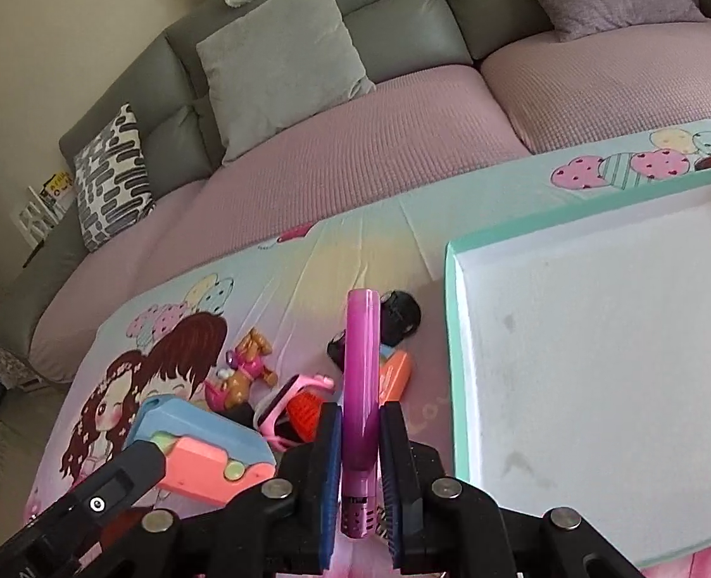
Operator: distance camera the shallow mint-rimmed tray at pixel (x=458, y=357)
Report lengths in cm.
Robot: 22.5 cm.
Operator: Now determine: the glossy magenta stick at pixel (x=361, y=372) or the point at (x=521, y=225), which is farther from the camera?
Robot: The point at (x=521, y=225).
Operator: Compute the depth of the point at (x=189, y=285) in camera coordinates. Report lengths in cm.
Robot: 52.4 cm.
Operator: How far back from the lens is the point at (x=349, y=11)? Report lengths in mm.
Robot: 807 mm.
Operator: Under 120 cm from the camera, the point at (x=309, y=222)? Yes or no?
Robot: Yes.
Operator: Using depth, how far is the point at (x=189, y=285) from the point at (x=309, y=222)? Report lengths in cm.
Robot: 19.6 cm.
